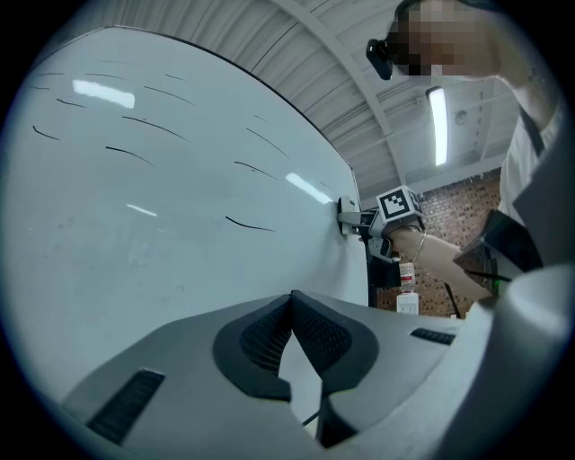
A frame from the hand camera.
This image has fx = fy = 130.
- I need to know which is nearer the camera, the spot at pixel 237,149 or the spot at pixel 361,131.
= spot at pixel 237,149
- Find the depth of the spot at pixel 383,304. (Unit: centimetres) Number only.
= 186.7
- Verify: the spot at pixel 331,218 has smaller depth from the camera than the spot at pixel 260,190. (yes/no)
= No.
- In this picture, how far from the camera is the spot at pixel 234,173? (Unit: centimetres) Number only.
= 18.2
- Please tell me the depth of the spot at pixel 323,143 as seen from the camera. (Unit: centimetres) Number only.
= 47.7
